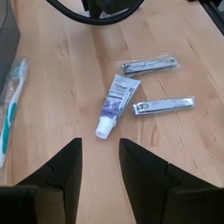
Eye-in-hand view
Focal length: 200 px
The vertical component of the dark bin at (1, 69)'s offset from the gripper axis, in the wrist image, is 0.7 in up.
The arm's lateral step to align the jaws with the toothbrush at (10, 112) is 4.3 in left.
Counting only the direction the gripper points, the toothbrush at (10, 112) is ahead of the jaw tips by 6.2 in.
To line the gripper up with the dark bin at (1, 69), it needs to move 4.9 in left.
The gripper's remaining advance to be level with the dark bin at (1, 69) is 7.2 in.
